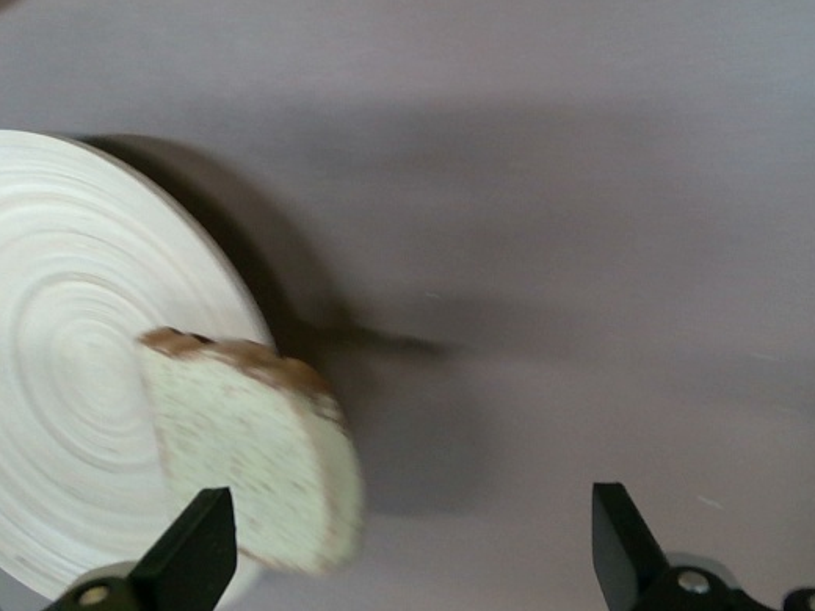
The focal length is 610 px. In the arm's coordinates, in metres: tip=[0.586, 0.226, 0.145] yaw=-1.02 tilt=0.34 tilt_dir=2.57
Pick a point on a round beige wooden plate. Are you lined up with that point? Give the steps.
Round beige wooden plate: at (76, 257)
Spot straight below the gripper: (518, 321)
Error right in the picture: about -0.250 m
Error up in the picture: about 0.025 m
Picture right, in the arm's axes = (cos(yaw), sin(yaw)) = (cos(-1.02), sin(-1.02)) = (0.523, -0.852)
Picture up, in the arm's axes = (-sin(yaw), cos(yaw)) = (0.852, 0.523)
Move = error right * picture right + error up * picture up = -0.250 * (0.523, -0.852) + 0.025 * (0.852, 0.523) = (-0.109, 0.226) m
New position = tip + move = (0.586, 0.226) + (-0.109, 0.226) = (0.477, 0.452) m
Length of the move = sqrt((-0.109)^2 + 0.226^2) = 0.251 m
Lined up (within 0.02 m)? 0.251 >= 0.02, so no
